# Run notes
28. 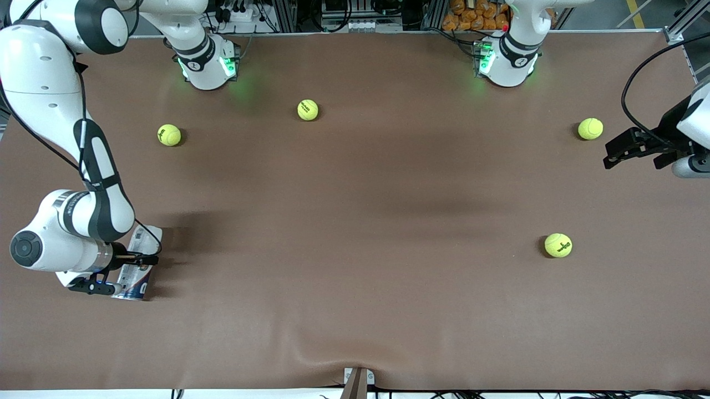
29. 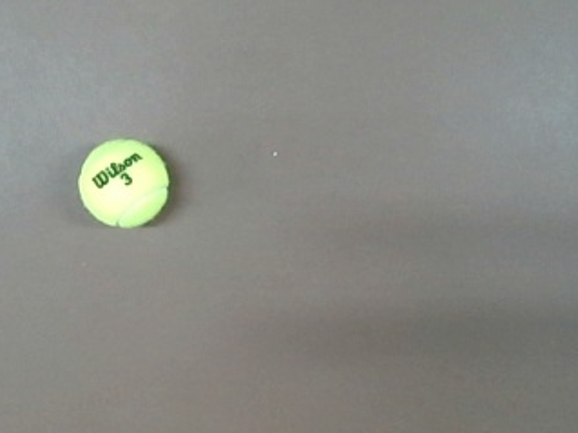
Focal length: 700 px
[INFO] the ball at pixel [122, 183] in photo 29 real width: 69 mm
